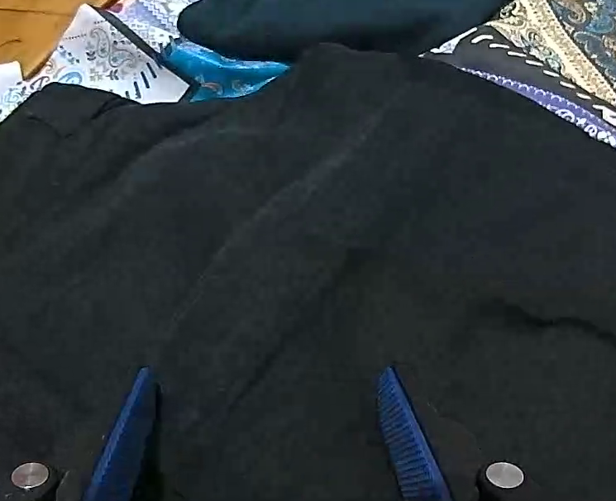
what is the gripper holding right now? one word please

nothing

Checking: how far is the spot at pixel 27,138 from my camera right now? Answer in a sentence.

It's about 0.291 m away.

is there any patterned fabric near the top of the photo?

yes, there's patterned fabric along the top.

Answer this for the image: the point located at 361,284 closer to the camera than the spot at pixel 408,178? Answer yes or no.

Yes

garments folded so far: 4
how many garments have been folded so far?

4 garments

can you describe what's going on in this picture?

a large piece of black fabric is spread out and fills most of the view, with a few creases in it. behind it are some colorful patterned fabrics, a dark bundle of cloth and a bit of a wooden surface in the corner. two blue gripper fingers poke in from the bottom.

Would you say the spot at pixel 188,89 is behind the spot at pixel 556,425, depth-wise, from the camera's view? Answer yes or no.

Yes

